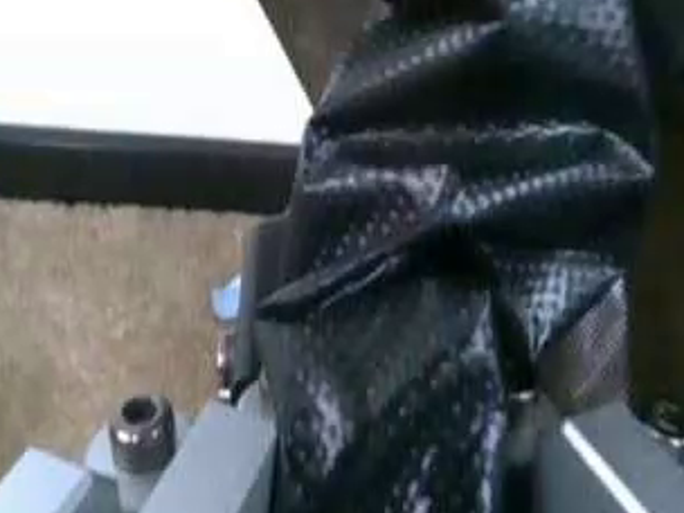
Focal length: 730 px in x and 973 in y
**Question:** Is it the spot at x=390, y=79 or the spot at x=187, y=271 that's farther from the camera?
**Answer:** the spot at x=187, y=271

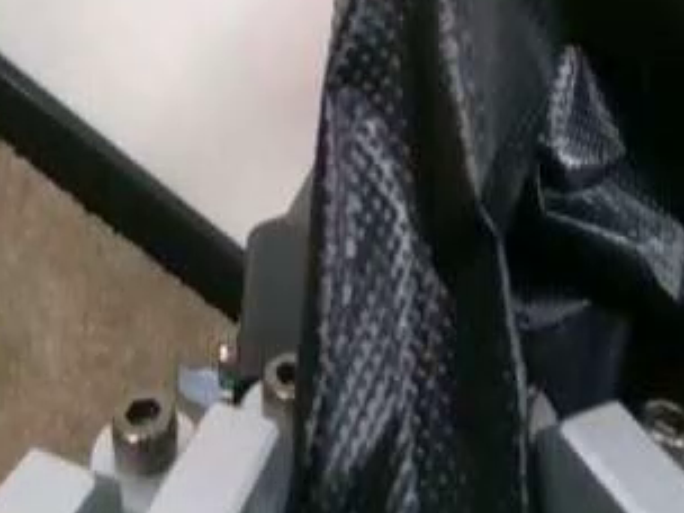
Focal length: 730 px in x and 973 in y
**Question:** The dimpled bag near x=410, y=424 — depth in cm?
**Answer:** about 8.8 cm

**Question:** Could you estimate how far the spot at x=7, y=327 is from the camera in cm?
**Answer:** about 44.1 cm

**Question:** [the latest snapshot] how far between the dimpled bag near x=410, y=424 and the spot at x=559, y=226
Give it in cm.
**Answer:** about 3.4 cm

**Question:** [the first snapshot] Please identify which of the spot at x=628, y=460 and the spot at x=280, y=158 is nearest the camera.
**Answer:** the spot at x=628, y=460

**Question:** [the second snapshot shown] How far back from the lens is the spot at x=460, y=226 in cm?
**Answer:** about 9.1 cm

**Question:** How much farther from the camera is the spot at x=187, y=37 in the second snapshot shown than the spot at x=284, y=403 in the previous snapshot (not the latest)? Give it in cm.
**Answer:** 40.3 cm

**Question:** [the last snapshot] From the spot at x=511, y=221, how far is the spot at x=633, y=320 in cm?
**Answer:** about 2.5 cm

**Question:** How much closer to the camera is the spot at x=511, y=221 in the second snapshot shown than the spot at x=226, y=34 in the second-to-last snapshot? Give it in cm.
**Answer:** 38.0 cm

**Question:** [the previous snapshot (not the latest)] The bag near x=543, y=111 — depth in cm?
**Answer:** about 9.5 cm

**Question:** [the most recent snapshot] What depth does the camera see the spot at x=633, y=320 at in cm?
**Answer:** about 11.4 cm

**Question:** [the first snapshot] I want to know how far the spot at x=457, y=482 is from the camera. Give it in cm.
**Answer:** about 8.5 cm

